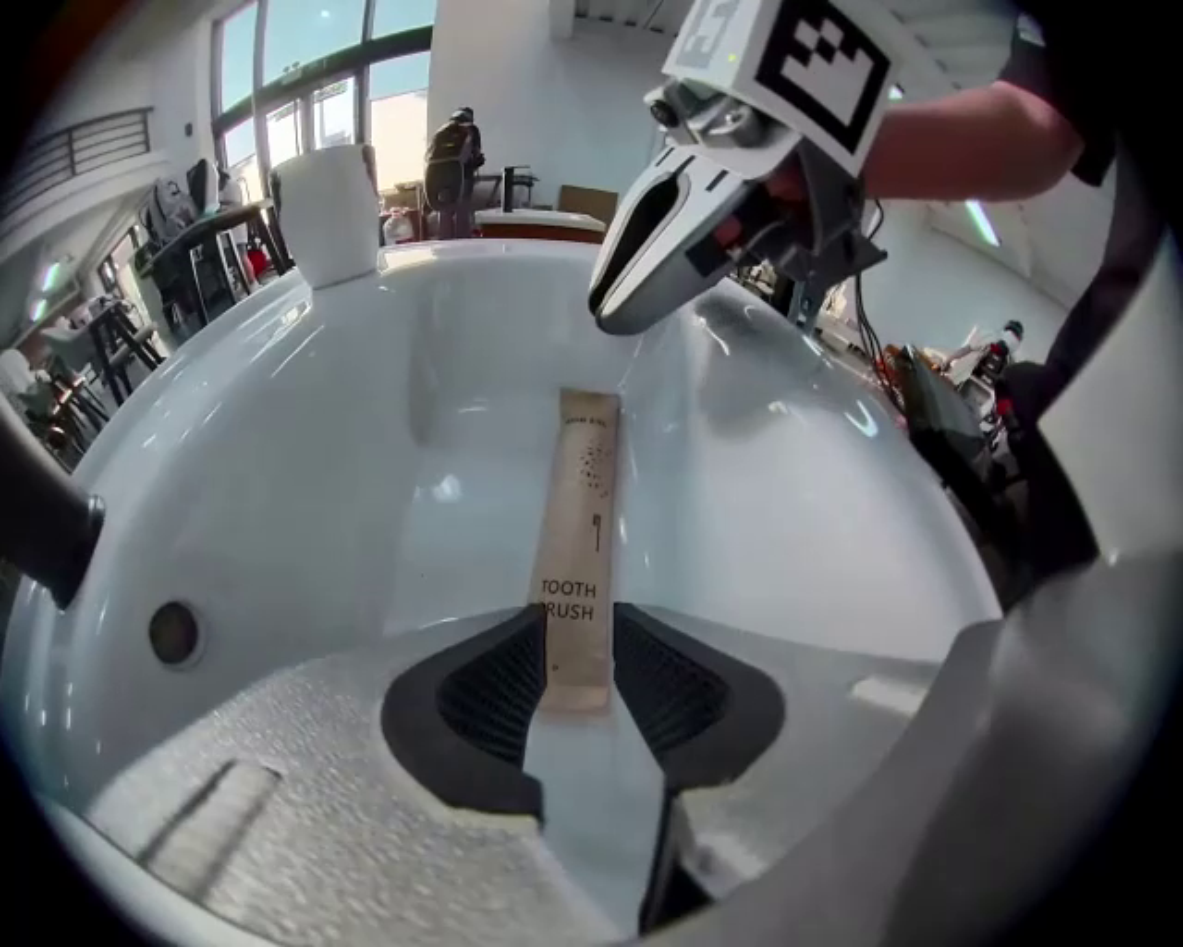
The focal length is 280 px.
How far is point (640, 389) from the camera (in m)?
0.220
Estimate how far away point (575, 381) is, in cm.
22.5
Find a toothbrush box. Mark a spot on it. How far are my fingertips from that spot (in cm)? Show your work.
Where the fingertips would meet: pixel (604, 597), depth ~ 11.0 cm
Toothbrush box: pixel (586, 491), depth ~ 17.7 cm
Ahead = object depth - fingertip depth = 17.7 - 11.0 = 6.7 cm
Right of the fingertips ~ -0.7 cm
Down from the fingertips ~ -3.9 cm
Total distance = sqrt(ahead**2 + right**2 + down**2) = sqrt(6.7**2 + (-0.7)**2 + (-3.9)**2) = 7.8 cm
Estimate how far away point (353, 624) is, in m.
0.113
